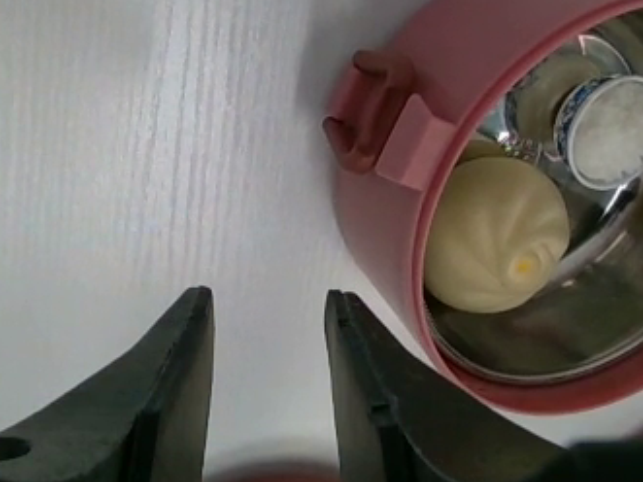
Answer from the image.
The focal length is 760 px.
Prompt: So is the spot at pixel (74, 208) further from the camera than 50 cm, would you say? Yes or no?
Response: No

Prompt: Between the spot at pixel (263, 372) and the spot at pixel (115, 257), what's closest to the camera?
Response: The spot at pixel (115, 257)

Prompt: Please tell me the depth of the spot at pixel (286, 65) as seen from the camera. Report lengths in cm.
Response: 24.5 cm

